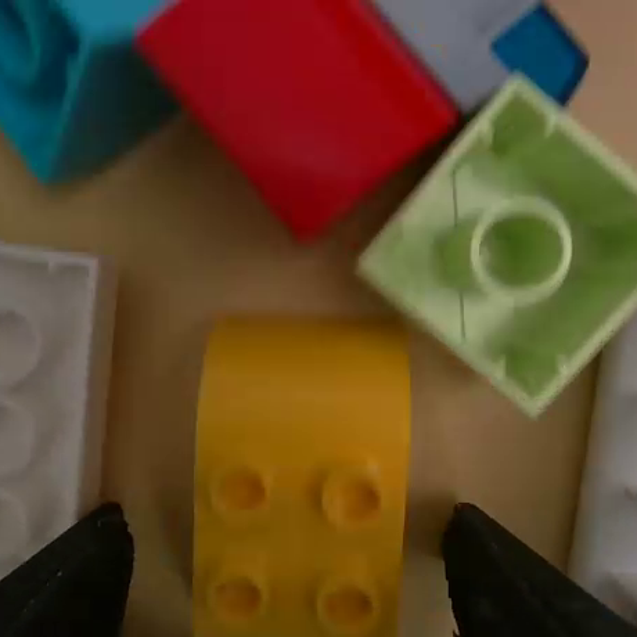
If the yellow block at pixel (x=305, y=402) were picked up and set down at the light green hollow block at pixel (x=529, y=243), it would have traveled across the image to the right.
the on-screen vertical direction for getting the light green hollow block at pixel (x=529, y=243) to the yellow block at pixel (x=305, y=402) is down
